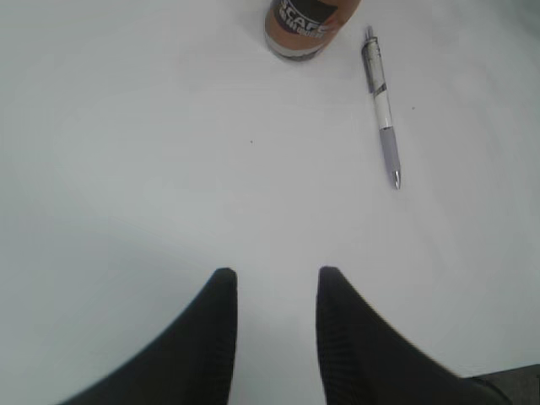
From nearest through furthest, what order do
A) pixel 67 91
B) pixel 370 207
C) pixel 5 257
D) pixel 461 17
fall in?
pixel 5 257, pixel 67 91, pixel 370 207, pixel 461 17

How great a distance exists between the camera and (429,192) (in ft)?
1.234

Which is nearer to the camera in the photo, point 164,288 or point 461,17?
point 164,288

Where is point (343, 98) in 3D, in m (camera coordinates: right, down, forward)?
(0.065, -0.080, 0.369)

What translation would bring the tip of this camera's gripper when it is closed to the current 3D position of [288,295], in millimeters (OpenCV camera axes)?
(12, 54, 214)

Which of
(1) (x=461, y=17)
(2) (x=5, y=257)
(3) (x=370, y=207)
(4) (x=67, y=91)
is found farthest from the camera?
(1) (x=461, y=17)

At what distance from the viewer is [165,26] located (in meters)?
0.340

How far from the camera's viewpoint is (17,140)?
0.303 meters

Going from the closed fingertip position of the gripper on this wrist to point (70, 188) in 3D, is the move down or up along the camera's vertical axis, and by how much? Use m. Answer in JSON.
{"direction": "up", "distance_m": 0.032}

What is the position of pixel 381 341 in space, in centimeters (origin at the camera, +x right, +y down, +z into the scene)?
(2.1, 2.9, 8.0)

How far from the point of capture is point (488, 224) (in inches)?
15.21

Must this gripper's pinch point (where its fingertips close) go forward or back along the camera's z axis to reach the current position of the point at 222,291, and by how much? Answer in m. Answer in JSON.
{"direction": "back", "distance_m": 0.020}

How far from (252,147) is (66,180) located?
143 mm

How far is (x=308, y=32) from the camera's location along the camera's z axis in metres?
0.309

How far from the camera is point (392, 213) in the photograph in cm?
36.5

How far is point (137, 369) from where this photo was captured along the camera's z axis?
0.233 ft

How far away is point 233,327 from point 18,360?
9.92 inches

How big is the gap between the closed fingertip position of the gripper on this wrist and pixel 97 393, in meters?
0.064

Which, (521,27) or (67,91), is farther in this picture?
(521,27)

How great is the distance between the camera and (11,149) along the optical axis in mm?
301

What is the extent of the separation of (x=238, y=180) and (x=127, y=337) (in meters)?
0.142

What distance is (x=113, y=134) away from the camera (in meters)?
0.319

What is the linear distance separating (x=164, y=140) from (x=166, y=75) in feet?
0.175

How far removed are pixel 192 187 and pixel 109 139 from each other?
0.072 metres

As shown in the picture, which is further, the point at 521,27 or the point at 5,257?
the point at 521,27

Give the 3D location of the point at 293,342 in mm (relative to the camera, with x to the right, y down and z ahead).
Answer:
(18, 122, 330)

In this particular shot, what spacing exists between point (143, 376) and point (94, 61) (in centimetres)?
30.8
